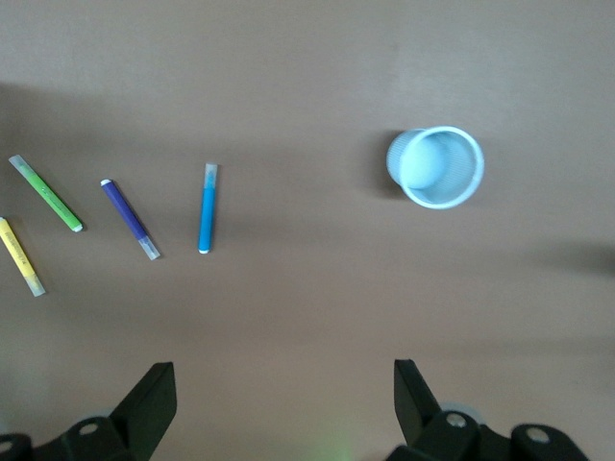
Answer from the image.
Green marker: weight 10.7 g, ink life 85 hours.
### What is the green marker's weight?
10.7 g

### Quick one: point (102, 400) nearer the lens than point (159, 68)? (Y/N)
N

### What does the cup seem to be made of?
Plastic

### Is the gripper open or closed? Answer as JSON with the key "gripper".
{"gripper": "open"}

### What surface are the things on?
A plain grayish-beige surface

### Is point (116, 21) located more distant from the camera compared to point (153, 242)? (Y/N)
N

